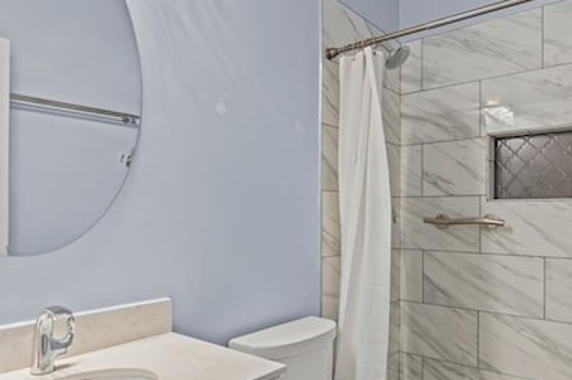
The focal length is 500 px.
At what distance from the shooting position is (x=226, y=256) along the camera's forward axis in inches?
67.2

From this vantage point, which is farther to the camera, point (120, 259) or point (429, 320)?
point (429, 320)

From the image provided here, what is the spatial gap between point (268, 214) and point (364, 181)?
451 millimetres

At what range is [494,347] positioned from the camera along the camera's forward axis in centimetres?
237

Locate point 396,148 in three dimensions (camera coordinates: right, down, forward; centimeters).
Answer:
(59, -22, 270)

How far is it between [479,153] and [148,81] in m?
1.66

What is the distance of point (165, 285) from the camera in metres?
1.51

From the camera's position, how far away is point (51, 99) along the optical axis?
1.31m

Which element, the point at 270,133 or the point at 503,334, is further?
the point at 503,334

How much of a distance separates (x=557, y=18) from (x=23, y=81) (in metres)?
2.19

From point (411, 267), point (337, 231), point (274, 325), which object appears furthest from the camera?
point (411, 267)

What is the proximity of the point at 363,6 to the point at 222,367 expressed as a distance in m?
1.92

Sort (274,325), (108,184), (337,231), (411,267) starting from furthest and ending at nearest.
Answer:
1. (411,267)
2. (337,231)
3. (274,325)
4. (108,184)

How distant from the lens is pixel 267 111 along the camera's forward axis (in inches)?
75.0

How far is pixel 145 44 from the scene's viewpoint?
1.50 meters

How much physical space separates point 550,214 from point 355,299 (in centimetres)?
99

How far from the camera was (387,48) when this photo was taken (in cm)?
223

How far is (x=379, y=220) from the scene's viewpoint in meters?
2.05

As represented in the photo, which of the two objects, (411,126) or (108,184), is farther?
(411,126)

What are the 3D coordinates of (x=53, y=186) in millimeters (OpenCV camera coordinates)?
(-596, -8, 1291)

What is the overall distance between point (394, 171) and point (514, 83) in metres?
0.70

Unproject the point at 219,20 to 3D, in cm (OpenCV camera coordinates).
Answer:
(-22, -57, 173)

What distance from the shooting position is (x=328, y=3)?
7.39ft
